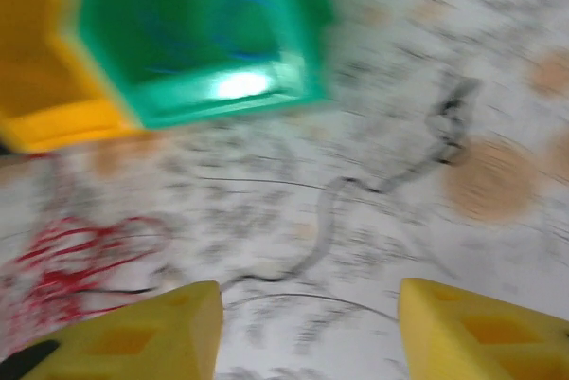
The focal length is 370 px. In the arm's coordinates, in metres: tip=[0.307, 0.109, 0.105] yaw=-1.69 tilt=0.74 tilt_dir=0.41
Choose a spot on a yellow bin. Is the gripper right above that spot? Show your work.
Yellow bin: pixel (51, 117)
Where the gripper would land: (393, 260)
Offset right in the picture ≈ -0.210 m
Offset up in the picture ≈ 0.091 m
Picture right, in the arm's axes = (cos(yaw), sin(yaw)) = (cos(-1.69), sin(-1.69)) = (-0.119, -0.993)
Picture up, in the arm's axes = (-sin(yaw), cos(yaw)) = (0.993, -0.119)
Move = offset right * picture right + offset up * picture up = -0.210 * (-0.119, -0.993) + 0.091 * (0.993, -0.119) = (0.115, 0.198) m
New position = tip + move = (0.307, 0.109) + (0.115, 0.198) = (0.422, 0.307) m
Distance to move = sqrt(0.115^2 + 0.198^2) = 0.229 m
Lined up (within 0.02 m)? 0.229 >= 0.02, so no
